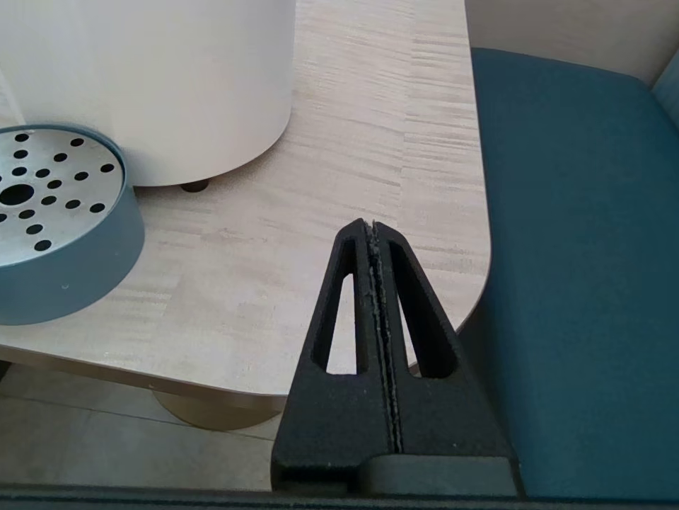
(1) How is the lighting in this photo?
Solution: Soft and fairly even
(2) What distance separates the point at (x=525, y=452) from the camera, in centimetres? Answer in JSON.
Solution: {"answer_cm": 46.3}
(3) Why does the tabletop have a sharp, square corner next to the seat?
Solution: It doesn't; the corner of the tabletop next to the seat is rounded.
(4) Need the closer of the point at (x=622, y=61) and the drip tray at pixel (x=10, y=219) to the camera. Answer in JSON.
Solution: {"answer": "drip tray at pixel (x=10, y=219)"}
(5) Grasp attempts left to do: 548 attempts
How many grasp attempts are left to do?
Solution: There are 548 attempts left to do.
(6) Estimate the distance that separates the drip tray at pixel (x=10, y=219) and the point at (x=525, y=452). Use centimetres. Answer in JSON.
Solution: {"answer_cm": 48.0}
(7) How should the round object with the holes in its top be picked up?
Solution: Grip it by its outer sides and keep it level, in case there is something inside.
